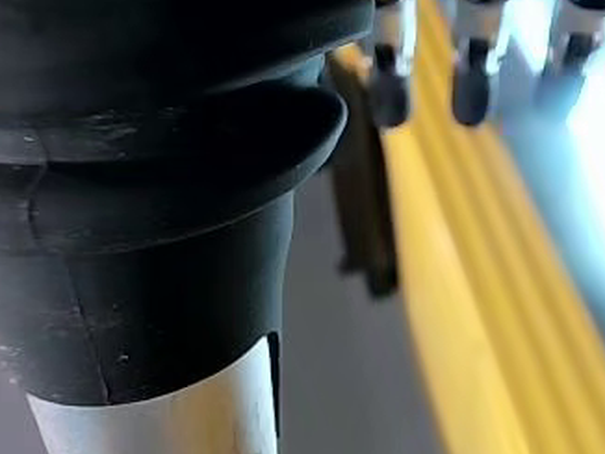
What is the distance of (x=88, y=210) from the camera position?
0.06m

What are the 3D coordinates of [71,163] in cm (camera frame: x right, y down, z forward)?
(-2.3, -0.7, 6.1)

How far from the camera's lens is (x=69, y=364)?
3.03 inches

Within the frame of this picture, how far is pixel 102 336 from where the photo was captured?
7.4 cm

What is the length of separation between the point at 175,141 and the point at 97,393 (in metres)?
0.04

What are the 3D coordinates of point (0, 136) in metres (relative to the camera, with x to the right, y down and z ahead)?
(-0.029, -0.009, 0.060)

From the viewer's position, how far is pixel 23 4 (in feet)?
0.17

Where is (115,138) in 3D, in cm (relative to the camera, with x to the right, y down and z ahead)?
(-1.8, -0.9, 6.0)

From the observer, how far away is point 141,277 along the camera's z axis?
6.9cm

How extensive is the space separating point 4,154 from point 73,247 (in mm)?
11

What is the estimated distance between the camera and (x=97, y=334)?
74 mm

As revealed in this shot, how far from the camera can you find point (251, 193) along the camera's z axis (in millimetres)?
65

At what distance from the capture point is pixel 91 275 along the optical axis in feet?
0.22

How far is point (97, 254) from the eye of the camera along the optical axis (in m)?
0.07
